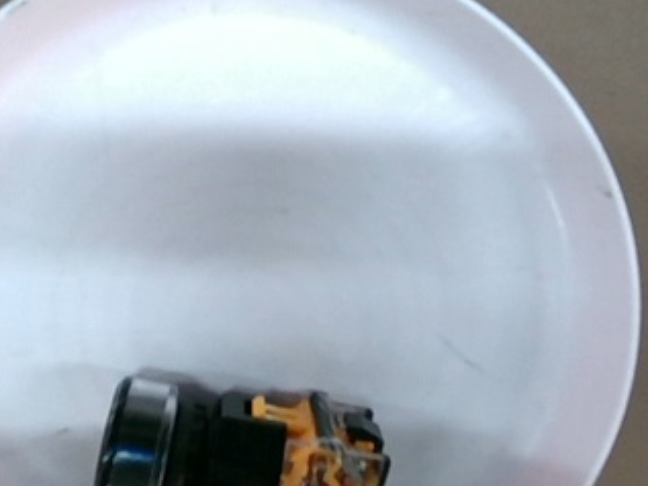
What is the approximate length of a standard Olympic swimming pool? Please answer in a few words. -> Fifty metres
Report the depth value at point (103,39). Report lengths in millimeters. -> Looks like 181 millimetres.
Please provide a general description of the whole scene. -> A round, white container with a raised rim rests on a brownish surface and fills most of the view. Near its lower edge lies a component with a glossy black round end and an orange and black body, partly cut off by the bottom of the photo. The rest of the container's interior appears empty, apart from a few faint marks.
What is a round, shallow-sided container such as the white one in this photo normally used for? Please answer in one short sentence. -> It is normally used for holding or carrying items.
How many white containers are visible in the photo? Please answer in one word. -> One
